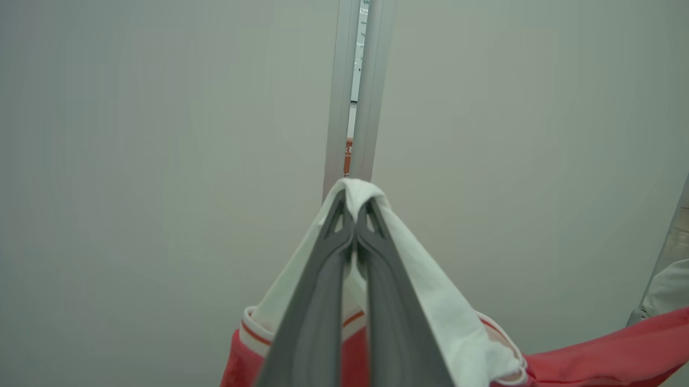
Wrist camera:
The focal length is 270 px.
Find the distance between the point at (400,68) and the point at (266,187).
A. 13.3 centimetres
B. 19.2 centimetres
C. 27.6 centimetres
C.
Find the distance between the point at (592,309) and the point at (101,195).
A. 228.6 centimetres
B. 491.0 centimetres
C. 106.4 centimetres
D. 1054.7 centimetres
C.
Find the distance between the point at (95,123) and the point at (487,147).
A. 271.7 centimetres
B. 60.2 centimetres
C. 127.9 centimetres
B.
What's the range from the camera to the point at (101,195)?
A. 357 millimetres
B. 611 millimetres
A.
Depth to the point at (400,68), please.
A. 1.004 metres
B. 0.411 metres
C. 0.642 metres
B.
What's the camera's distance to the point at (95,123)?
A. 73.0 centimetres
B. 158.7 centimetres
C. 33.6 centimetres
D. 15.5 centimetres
C.
